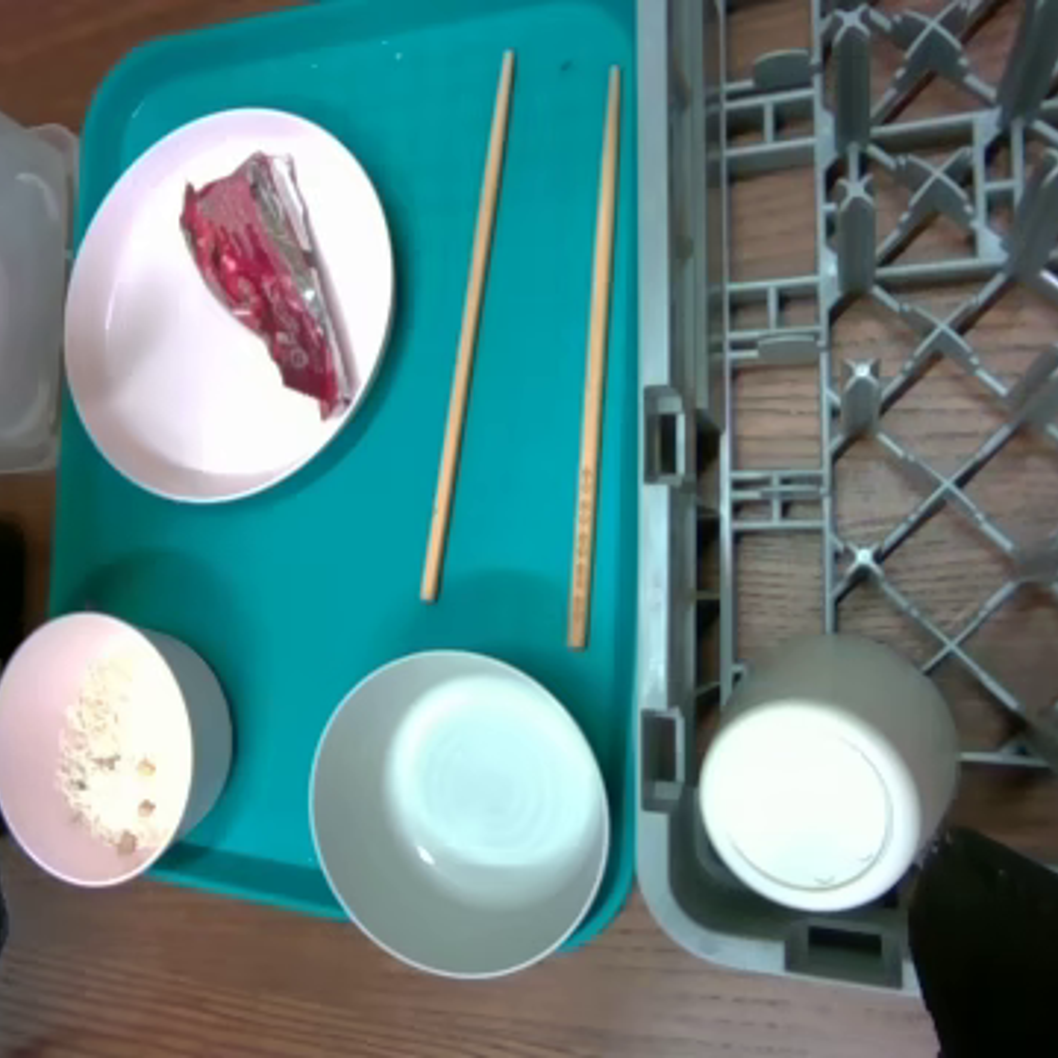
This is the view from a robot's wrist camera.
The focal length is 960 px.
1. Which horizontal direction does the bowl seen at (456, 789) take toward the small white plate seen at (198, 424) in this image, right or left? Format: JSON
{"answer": "left"}
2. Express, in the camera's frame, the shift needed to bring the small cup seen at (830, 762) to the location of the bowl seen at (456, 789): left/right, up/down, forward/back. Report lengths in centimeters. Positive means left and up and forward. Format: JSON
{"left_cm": 9.4, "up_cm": -4.9, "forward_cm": 15.4}
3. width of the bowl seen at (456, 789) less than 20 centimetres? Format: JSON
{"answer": true}
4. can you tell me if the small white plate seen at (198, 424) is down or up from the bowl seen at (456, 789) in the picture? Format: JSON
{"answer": "up"}
